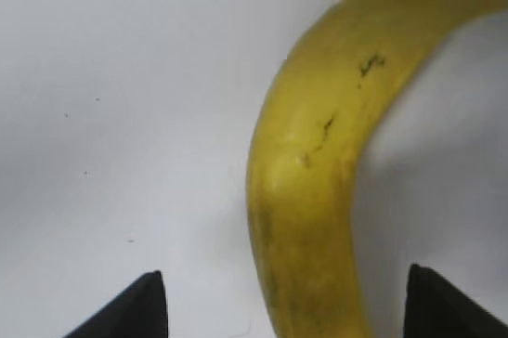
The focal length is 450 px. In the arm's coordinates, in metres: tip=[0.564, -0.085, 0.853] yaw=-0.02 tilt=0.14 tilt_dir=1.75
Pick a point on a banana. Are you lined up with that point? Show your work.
Banana: at (305, 214)
Where the gripper would land: (285, 277)
Error right in the image ≈ 0.006 m
Error up in the image ≈ 0.019 m
Image right, in the arm's axes = (cos(yaw), sin(yaw)) = (cos(-0.02), sin(-0.02)) = (1.000, -0.020)
Image up, in the arm's axes = (-sin(yaw), cos(yaw)) = (0.020, 1.000)
Move = error right × image right + error up × image up = 0.006 × (1.000, -0.020) + 0.019 × (0.020, 1.000) = (0.006, 0.019) m
Goal = tip + move = (0.564, -0.085) + (0.006, 0.019) = (0.570, -0.066) m
Length of the move = √(0.006² + 0.019²) = 0.01992 m
Lined up (within 0.02 m)? 0.01992 < 0.02, so yes
